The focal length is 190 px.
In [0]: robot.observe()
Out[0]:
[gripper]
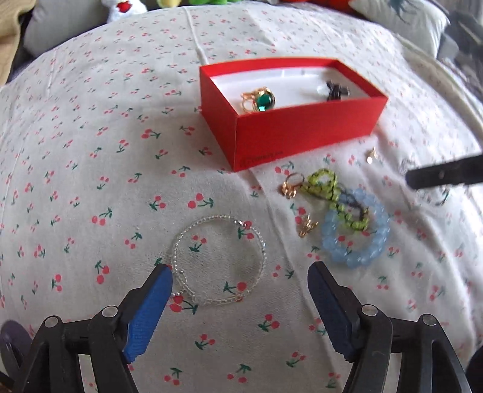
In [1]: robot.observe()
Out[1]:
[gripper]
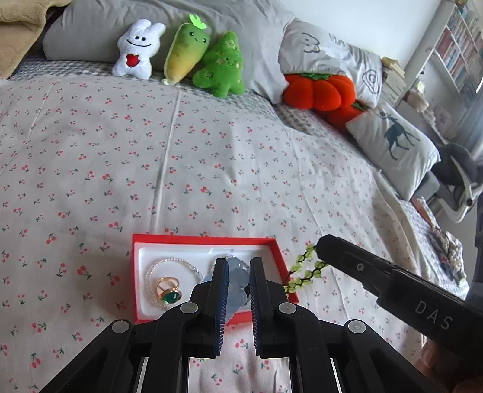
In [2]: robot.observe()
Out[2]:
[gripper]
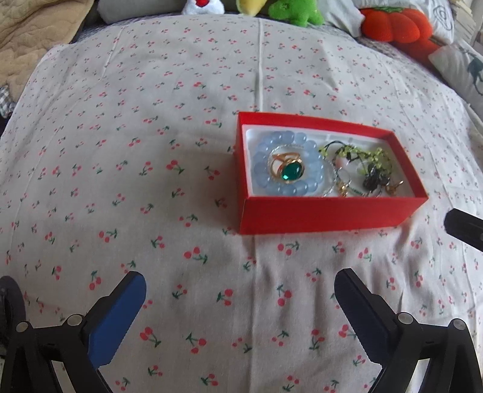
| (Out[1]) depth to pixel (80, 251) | 20.8 centimetres |
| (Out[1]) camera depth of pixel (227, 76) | 57.1 centimetres |
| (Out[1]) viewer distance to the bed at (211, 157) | 41.5 centimetres |
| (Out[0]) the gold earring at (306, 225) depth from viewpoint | 16.3 centimetres |
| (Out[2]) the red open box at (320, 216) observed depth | 16.5 centimetres |
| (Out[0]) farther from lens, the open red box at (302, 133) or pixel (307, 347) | the open red box at (302, 133) |
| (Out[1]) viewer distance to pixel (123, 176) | 30.5 centimetres |
